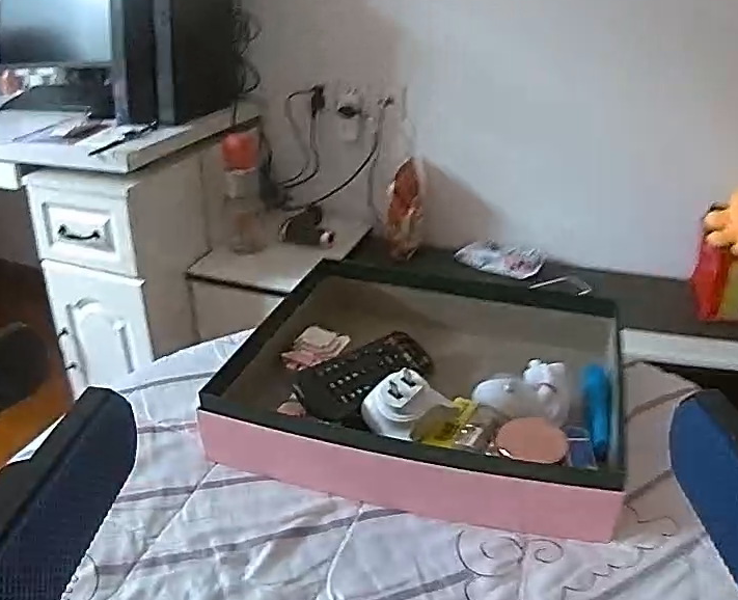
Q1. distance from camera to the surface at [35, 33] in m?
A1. ~1.49 m

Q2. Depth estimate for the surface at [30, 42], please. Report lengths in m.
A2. ~1.50 m

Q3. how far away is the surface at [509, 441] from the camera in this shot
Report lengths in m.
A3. ~0.38 m

